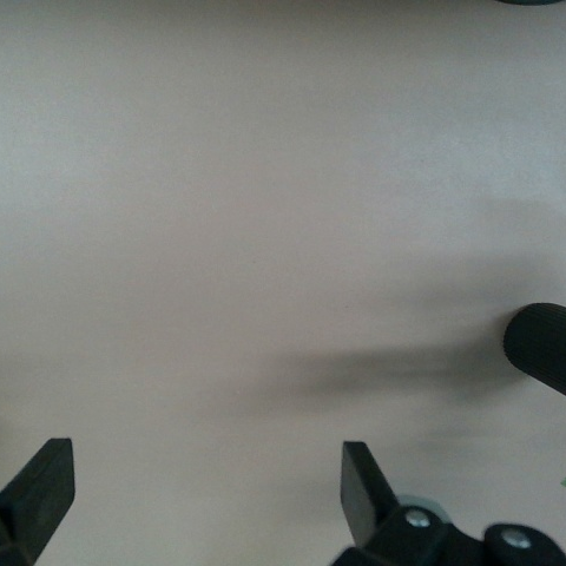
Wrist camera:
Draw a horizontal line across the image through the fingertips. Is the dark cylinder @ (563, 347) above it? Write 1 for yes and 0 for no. 1
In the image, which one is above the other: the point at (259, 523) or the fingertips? the fingertips
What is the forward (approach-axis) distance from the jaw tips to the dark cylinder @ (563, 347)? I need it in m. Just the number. 0.279
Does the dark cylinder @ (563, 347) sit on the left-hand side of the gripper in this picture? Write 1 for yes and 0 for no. 0
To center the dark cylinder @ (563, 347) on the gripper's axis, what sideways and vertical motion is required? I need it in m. right: 0.332, then down: 0.035
